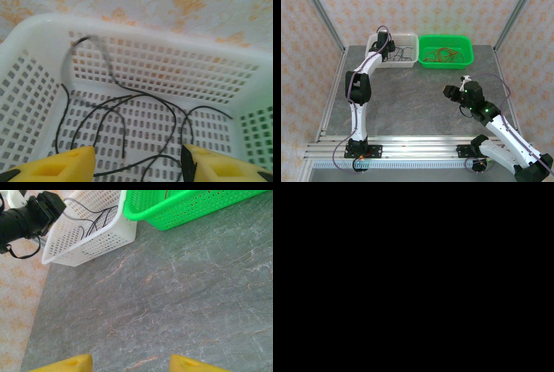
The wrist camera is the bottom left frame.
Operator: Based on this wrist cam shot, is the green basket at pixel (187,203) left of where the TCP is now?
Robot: No
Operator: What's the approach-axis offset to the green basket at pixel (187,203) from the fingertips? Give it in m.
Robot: Roughly 0.282 meters.
